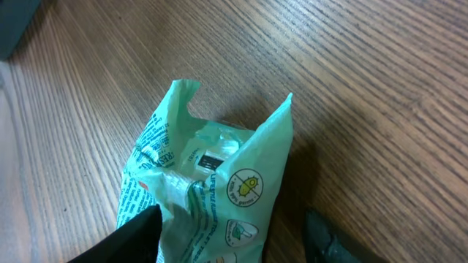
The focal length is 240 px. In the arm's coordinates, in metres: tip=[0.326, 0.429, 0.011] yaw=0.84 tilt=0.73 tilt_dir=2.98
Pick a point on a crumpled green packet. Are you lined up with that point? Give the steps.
Crumpled green packet: at (201, 193)
Going straight down, the gripper lands at: (231, 217)
Error right in the picture: about 0.001 m
Error up in the picture: about 0.011 m
Picture right, in the arm's axes = (cos(yaw), sin(yaw)) = (cos(0.84), sin(0.84)) = (0.667, 0.745)
Picture up, in the arm's axes = (-sin(yaw), cos(yaw)) = (-0.745, 0.667)
Move = error right * picture right + error up * picture up = 0.001 * (0.667, 0.745) + 0.011 * (-0.745, 0.667) = (-0.008, 0.008) m
New position = tip + move = (0.326, 0.429) + (-0.008, 0.008) = (0.318, 0.437) m
Length of the move = sqrt((-0.008)^2 + 0.008^2) = 0.011 m
Lined up (within 0.02 m)? 0.011 < 0.02, so yes
